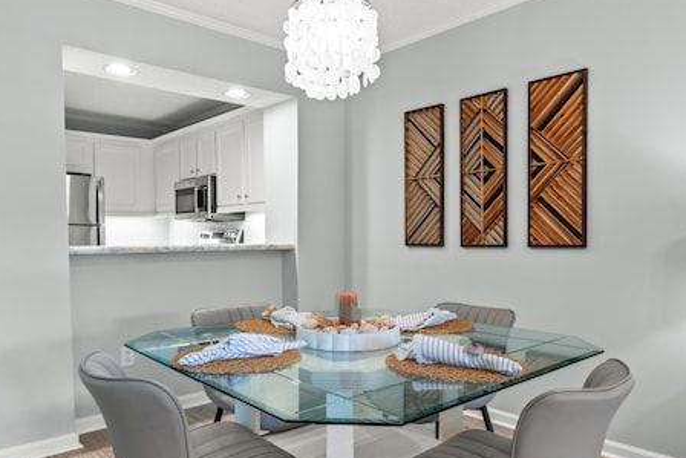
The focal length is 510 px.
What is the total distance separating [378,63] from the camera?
145 inches

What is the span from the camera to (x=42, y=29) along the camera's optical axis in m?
2.48

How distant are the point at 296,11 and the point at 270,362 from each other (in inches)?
48.5

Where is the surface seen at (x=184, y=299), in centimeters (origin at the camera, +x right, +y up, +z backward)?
(-101, -45, -324)

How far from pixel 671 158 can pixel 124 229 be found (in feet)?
16.6

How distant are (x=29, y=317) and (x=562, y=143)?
2822mm

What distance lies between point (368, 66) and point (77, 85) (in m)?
3.10

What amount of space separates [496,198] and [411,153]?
2.30 feet

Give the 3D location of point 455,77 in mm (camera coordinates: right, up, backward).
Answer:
(695, 941, -3194)

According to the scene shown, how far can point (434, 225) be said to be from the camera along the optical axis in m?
3.30

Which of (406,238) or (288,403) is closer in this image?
(288,403)

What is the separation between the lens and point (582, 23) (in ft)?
8.70

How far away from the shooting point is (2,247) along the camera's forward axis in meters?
2.38

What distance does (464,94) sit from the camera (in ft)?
10.3

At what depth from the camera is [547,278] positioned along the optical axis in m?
2.81

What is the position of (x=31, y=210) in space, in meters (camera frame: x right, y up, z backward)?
(-1.53, 0.09, -2.46)

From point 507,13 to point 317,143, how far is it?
148 cm

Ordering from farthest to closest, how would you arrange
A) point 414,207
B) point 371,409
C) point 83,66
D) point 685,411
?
point 414,207, point 83,66, point 685,411, point 371,409

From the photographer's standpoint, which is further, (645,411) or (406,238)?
(406,238)

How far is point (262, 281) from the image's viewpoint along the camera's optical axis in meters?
3.64

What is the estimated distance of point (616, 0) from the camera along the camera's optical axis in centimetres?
254

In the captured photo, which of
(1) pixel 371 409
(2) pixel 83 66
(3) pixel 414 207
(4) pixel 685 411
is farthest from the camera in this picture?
(3) pixel 414 207

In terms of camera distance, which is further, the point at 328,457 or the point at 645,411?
the point at 645,411
